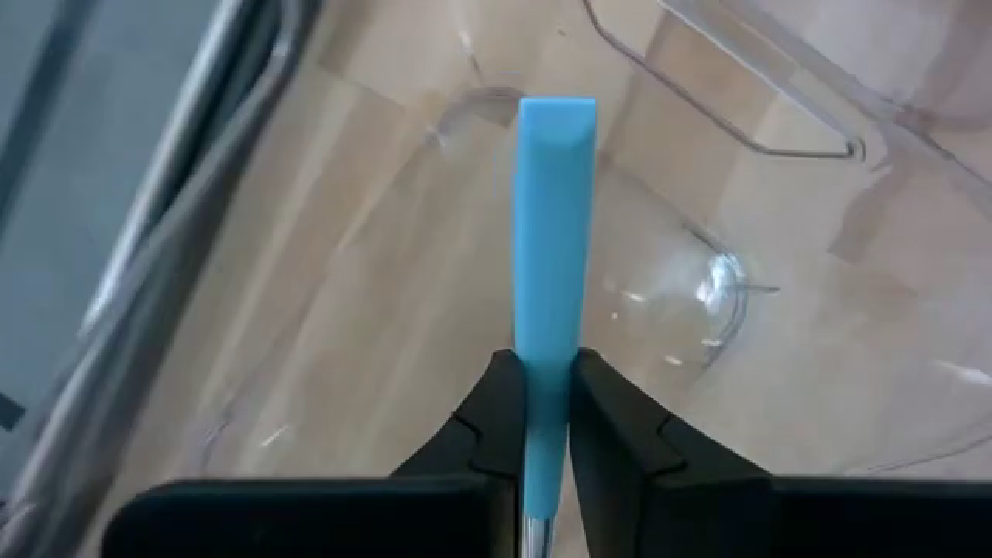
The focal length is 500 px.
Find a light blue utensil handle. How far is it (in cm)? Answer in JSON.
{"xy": [555, 121], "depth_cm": 9.0}
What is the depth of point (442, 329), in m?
0.209
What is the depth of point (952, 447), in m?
0.187
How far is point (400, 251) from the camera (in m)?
0.210
